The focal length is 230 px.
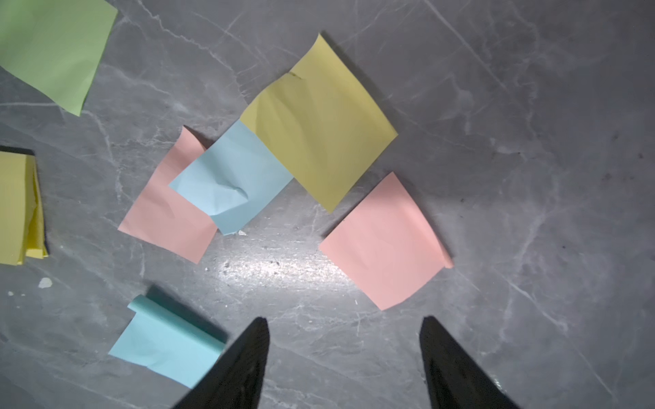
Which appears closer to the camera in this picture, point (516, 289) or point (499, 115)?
point (499, 115)

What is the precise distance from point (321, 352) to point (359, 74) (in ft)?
0.653

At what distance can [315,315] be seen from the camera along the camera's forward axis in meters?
0.183

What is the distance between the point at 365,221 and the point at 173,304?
0.172 m

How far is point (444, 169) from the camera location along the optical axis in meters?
0.156

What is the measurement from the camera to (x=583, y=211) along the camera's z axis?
157mm

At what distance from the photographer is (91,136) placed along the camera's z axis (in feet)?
0.543

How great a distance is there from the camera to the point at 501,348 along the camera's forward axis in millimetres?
180

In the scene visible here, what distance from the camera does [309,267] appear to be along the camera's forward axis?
17.6 centimetres

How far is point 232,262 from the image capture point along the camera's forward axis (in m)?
0.179

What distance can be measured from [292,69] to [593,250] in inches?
9.35

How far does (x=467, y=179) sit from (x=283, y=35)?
0.491ft

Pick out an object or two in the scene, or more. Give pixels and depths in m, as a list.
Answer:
- blue page (230, 180): 0.157 m
- pink page (387, 244): 0.168 m
- yellow page (318, 123): 0.149 m

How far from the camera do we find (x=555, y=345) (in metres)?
0.177

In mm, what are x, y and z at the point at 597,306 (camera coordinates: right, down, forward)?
(192, 75, 169)

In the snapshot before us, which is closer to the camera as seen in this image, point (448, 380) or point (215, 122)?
point (448, 380)

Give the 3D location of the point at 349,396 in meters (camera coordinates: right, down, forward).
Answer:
(0.010, 0.157, 0.196)
